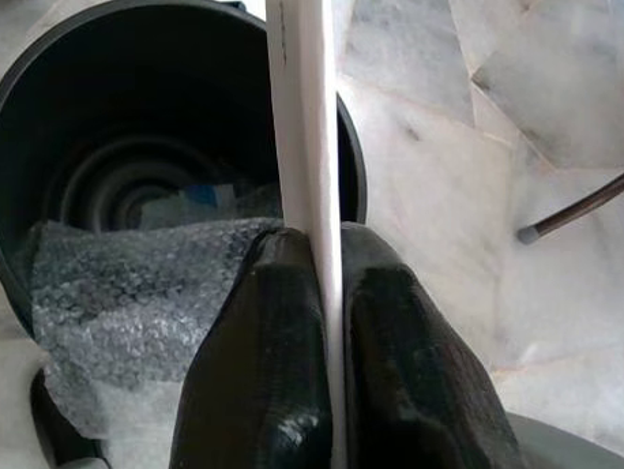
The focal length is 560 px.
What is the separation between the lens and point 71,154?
57.9 cm

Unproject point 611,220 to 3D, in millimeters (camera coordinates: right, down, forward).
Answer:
(490, -25, 951)

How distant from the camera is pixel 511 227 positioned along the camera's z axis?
0.864 meters

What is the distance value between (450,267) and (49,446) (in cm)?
55.8

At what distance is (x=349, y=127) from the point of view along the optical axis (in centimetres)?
44.3

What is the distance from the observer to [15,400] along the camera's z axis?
0.578 m

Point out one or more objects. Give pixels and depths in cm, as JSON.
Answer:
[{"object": "black rubbish bin", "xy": [15, 113], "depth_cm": 37.9}]

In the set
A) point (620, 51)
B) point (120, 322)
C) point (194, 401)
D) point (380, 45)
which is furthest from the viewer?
point (620, 51)

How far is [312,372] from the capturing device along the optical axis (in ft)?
0.195

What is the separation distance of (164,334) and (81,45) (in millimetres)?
230

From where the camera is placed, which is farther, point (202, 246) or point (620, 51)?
point (620, 51)

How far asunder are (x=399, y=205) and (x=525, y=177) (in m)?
0.234

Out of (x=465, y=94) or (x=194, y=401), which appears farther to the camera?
(x=465, y=94)

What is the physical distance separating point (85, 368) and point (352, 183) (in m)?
0.243

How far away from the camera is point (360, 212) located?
1.438 feet

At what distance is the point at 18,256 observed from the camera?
0.381m

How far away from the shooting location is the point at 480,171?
0.849 metres

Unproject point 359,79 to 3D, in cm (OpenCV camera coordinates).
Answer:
(6.4, -21.7, 77.4)
